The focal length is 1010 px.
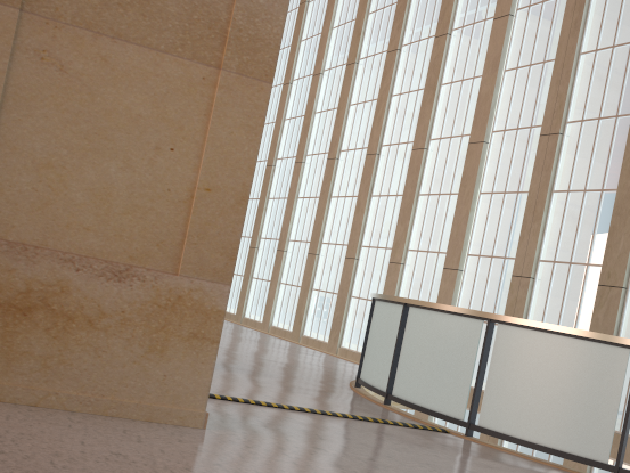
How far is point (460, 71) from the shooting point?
2930 cm

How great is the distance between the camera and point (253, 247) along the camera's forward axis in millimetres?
42232

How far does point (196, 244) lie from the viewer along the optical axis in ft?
32.7

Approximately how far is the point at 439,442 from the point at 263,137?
32758mm

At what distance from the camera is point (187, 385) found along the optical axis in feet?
32.7

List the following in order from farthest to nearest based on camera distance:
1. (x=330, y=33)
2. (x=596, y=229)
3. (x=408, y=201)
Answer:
(x=330, y=33), (x=408, y=201), (x=596, y=229)

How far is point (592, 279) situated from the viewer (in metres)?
21.8

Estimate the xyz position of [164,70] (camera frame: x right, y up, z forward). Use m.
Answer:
(-1.44, 1.59, 9.85)

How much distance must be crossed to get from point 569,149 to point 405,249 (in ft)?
24.5

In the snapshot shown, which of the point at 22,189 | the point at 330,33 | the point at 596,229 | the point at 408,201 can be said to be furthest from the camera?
the point at 330,33

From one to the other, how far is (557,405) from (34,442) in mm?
7278

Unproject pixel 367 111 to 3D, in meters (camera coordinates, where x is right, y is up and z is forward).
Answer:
(1.81, 4.29, 34.81)

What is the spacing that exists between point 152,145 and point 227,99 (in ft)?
2.89

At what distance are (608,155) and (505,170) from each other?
4.13 meters

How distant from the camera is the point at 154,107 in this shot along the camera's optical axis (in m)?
9.82

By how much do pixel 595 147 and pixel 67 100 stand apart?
51.8 feet

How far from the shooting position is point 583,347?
497 inches

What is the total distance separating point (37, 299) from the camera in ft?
30.9

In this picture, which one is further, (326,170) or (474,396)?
(326,170)

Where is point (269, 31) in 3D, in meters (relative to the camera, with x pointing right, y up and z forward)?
(-0.45, 2.05, 10.22)

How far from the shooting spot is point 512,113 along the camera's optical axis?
2626 cm

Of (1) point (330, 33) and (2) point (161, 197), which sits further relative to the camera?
(1) point (330, 33)
